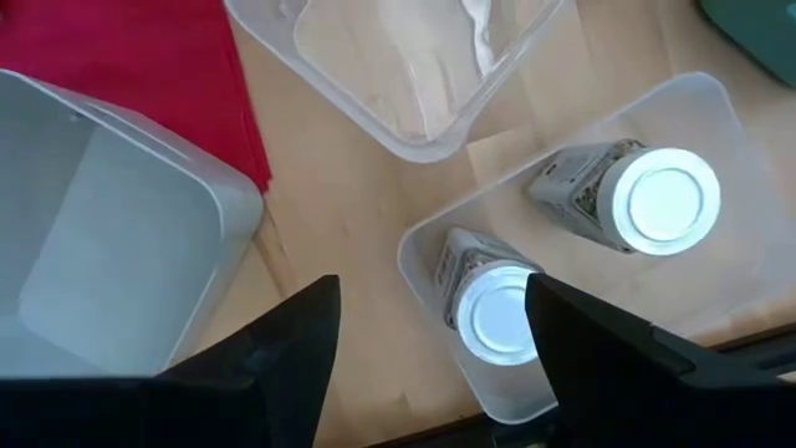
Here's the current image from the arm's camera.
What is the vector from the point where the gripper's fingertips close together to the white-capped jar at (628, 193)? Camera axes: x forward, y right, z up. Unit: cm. (5.3, 8.3, 3.0)
